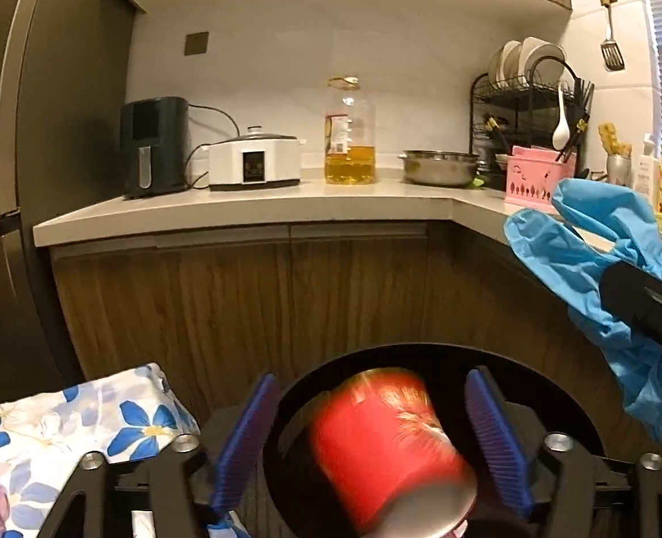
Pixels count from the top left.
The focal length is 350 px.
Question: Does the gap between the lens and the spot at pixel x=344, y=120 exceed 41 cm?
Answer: yes

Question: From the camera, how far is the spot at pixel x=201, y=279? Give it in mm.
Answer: 705 mm.

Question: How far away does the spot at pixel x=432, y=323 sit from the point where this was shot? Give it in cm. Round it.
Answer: Depth: 79 cm.

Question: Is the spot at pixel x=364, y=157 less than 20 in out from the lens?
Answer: no

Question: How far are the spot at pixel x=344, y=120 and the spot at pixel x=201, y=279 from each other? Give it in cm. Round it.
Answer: Approximately 60 cm.

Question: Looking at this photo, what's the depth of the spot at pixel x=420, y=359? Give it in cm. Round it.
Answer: 29 cm.

